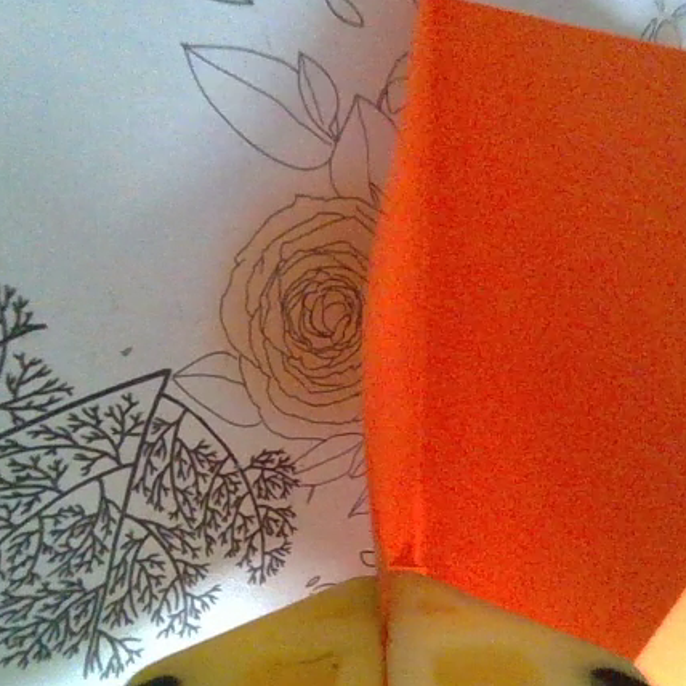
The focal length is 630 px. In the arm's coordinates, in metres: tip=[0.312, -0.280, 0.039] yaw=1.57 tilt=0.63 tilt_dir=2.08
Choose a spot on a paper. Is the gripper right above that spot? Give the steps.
Paper: pixel (129, 151)
Spot straight below the gripper: (321, 553)
Offset right in the picture ~ -0.028 m
Offset up in the picture ~ 0.067 m
Picture right, in the arm's axes = (cos(yaw), sin(yaw)) = (cos(1.57), sin(1.57)) = (0.001, 1.000)
Picture up, in the arm's axes = (-sin(yaw), cos(yaw)) = (-1.000, 0.001)
Move = offset right * picture right + offset up * picture up = -0.028 * (0.001, 1.000) + 0.067 * (-1.000, 0.001) = (-0.067, -0.028) m
Target = tip + move = (0.312, -0.280) + (-0.067, -0.028) = (0.245, -0.308) m
Length of the move = sqrt((-0.067)**2 + (-0.028)**2) = 0.073 m
Lined up (within 0.02 m)? 0.073 >= 0.02, so no
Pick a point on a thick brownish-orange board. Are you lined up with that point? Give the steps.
Thick brownish-orange board: pixel (627, 279)
Spot straight below the gripper: (321, 553)
Offset right in the picture ~ 0.031 m
Offset up in the picture ~ 0.048 m
Picture right, in the arm's axes = (cos(yaw), sin(yaw)) = (cos(1.57), sin(1.57)) = (0.001, 1.000)
Picture up, in the arm's axes = (-sin(yaw), cos(yaw)) = (-1.000, 0.001)
Move = offset right * picture right + offset up * picture up = 0.031 * (0.001, 1.000) + 0.048 * (-1.000, 0.001) = (-0.048, 0.031) m
Target = tip + move = (0.312, -0.280) + (-0.048, 0.031) = (0.264, -0.249) m
Length of the move = sqrt((-0.048)**2 + 0.031**2) = 0.057 m
Lined up (within 0.02 m)? 0.057 >= 0.02, so no
